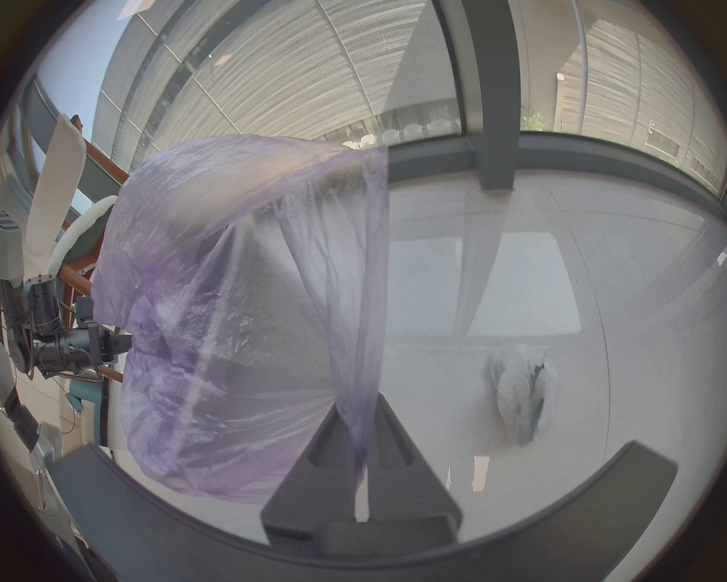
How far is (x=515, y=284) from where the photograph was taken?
237mm

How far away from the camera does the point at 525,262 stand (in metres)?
0.240

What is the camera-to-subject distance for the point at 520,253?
0.816 ft

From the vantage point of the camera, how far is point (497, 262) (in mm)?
259
